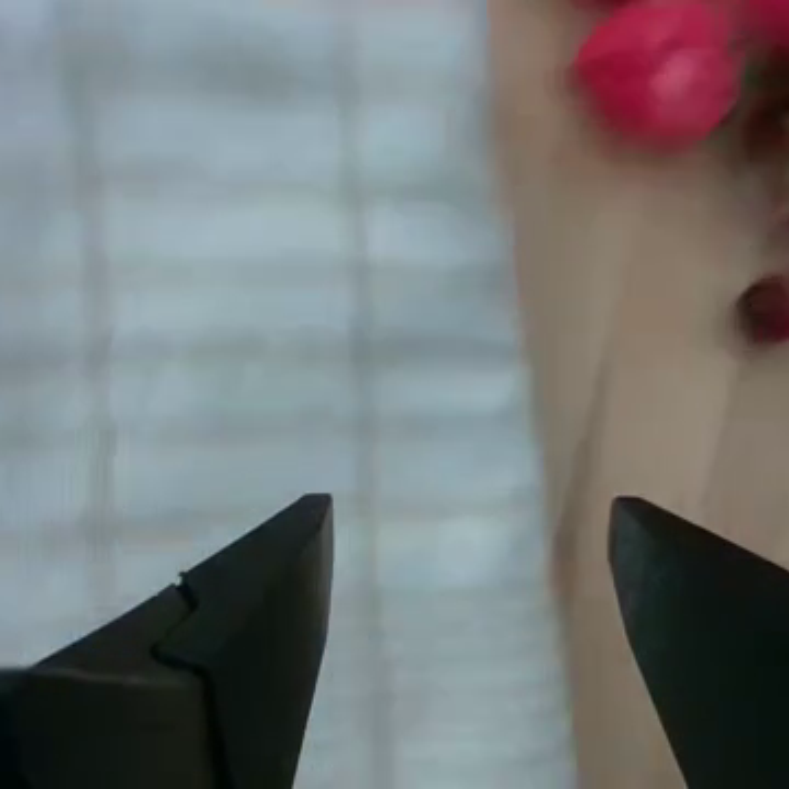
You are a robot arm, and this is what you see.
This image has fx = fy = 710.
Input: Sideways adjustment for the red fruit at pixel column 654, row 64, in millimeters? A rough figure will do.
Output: 59 mm right
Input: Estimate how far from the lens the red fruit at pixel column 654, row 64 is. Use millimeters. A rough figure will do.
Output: 201 mm
